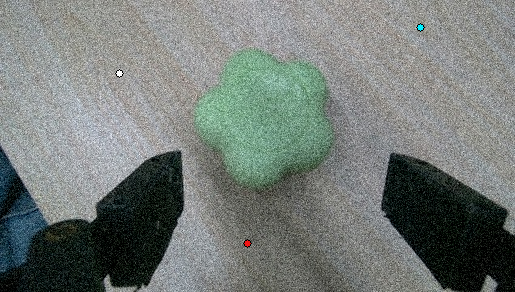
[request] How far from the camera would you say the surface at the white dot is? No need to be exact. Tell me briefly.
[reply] Somewhere near 16 cm.
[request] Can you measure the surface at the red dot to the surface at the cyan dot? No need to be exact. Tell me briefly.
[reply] About 16 cm.
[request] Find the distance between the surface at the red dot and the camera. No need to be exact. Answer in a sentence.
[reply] The depth is 14 cm.
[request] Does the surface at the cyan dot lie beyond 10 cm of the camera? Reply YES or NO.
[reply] YES
